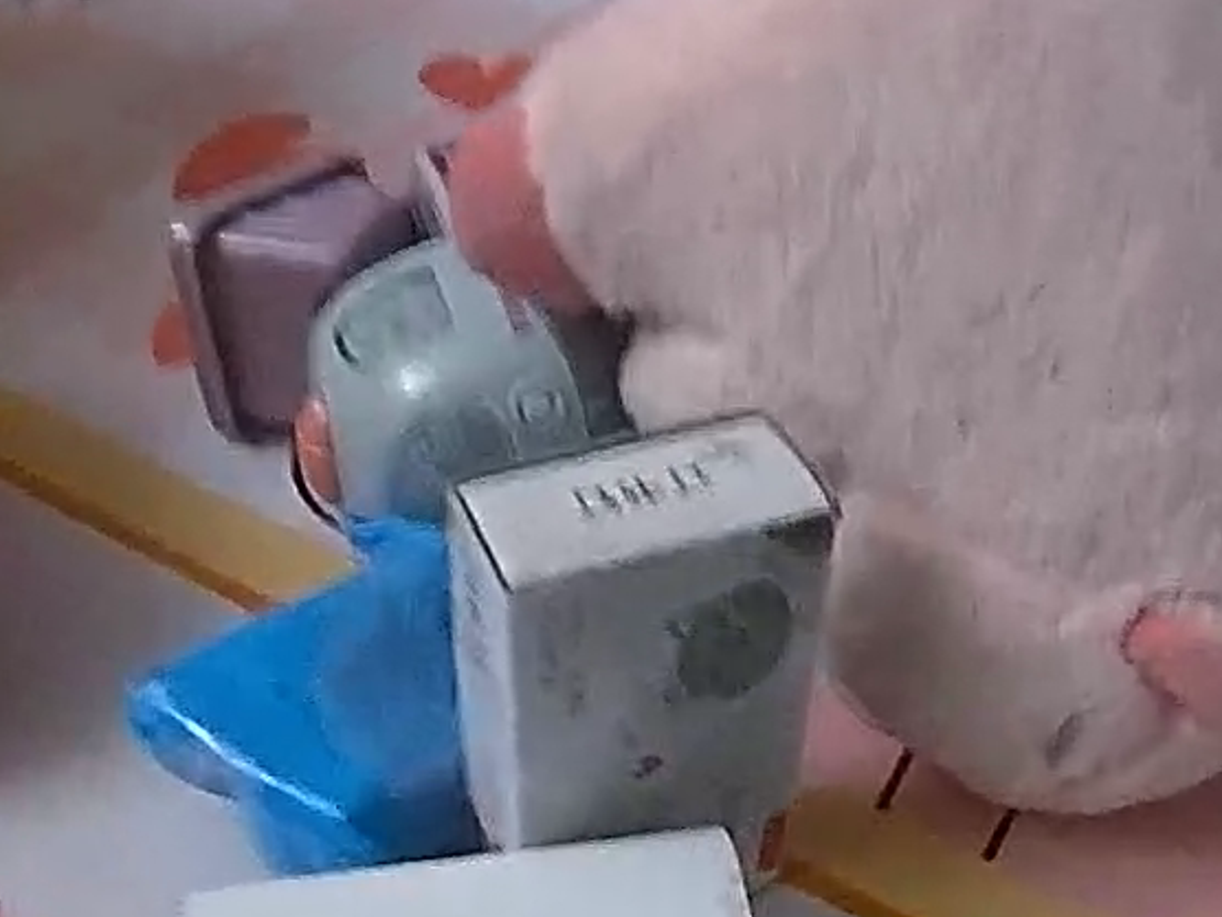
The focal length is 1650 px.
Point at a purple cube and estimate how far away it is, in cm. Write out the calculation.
Pixel: (262, 278)
Edge pixels: (192, 370), (337, 153)
Span in pixels = sqrt((337 - 192)^2 + (370 - 153)^2) = 261 px
True span ≈ 3.5 cm
Depth = focal length * true span / span in pixels = 1650 * 3.5 / 261 = 22.1 cm
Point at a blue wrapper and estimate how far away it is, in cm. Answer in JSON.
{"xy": [310, 715], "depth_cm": 16.4}
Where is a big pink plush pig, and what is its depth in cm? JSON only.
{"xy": [965, 346], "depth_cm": 14.7}
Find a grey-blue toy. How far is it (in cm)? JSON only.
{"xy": [438, 388], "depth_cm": 18.1}
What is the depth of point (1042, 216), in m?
0.142
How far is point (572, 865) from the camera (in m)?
0.146
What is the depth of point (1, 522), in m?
0.214
